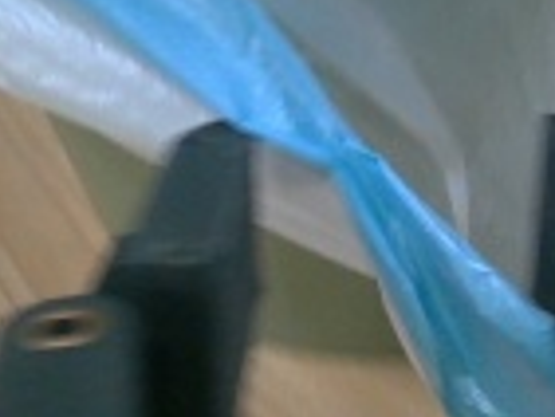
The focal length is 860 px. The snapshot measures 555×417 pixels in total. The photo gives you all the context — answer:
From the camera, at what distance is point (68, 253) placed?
213 mm

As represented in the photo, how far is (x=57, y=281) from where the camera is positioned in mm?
207

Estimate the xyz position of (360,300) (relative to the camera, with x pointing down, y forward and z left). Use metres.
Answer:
(0.018, 0.173, -0.017)

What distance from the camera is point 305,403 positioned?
0.175m

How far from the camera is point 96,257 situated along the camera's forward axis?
21.0 centimetres

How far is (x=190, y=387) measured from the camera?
0.246 feet

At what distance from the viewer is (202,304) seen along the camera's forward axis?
0.073m

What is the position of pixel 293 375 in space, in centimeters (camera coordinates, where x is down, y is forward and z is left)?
(3.4, 18.0, -0.4)

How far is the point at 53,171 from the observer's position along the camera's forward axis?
237mm

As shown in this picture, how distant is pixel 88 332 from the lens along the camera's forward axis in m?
0.068

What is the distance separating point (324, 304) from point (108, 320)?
0.109 metres

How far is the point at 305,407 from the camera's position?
175 millimetres

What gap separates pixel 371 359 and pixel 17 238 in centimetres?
9.6

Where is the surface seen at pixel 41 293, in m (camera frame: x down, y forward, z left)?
(0.019, 0.204, 0.054)
